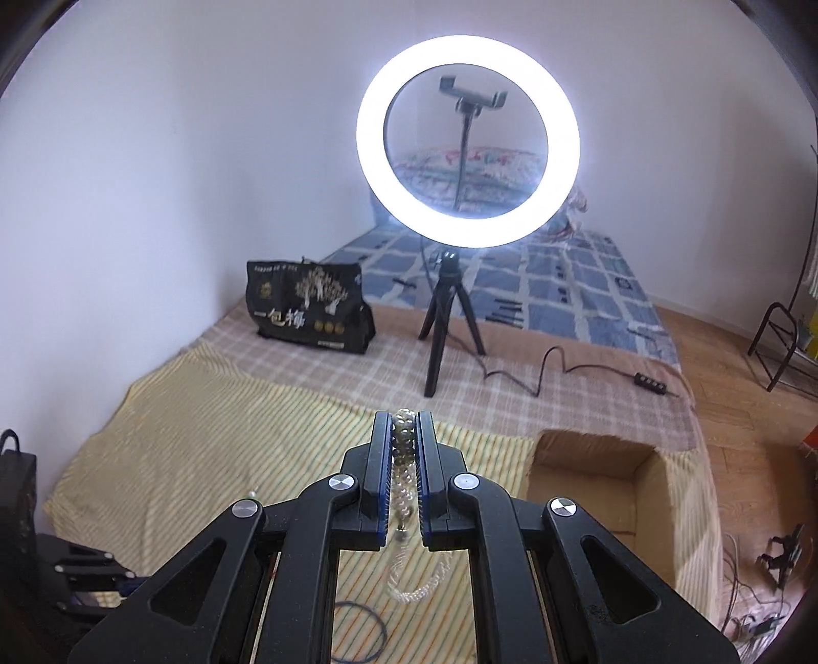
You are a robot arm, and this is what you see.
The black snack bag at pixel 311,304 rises 13.6cm from the bed.
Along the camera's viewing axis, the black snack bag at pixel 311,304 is 51.1cm out.
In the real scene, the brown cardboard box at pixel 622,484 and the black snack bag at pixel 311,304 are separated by 53.6cm, point to point.
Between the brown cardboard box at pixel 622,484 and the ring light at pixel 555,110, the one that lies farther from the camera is the brown cardboard box.
